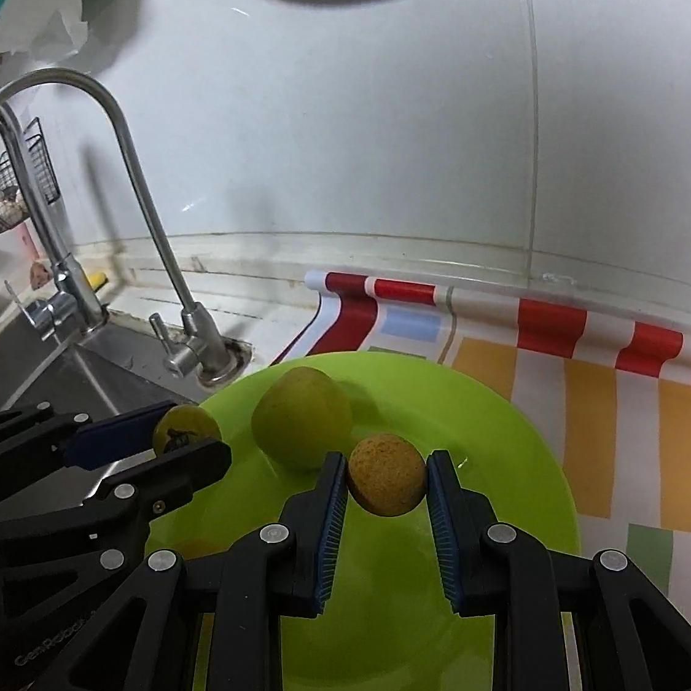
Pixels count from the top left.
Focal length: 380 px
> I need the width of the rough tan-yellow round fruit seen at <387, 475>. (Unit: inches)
approximately 1.0 inches
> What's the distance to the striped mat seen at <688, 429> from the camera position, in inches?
approximately 6.8 inches
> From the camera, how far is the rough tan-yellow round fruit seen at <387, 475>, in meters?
approximately 0.109 meters
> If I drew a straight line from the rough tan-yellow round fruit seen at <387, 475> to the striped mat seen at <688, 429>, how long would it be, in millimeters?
approximately 194 millimeters
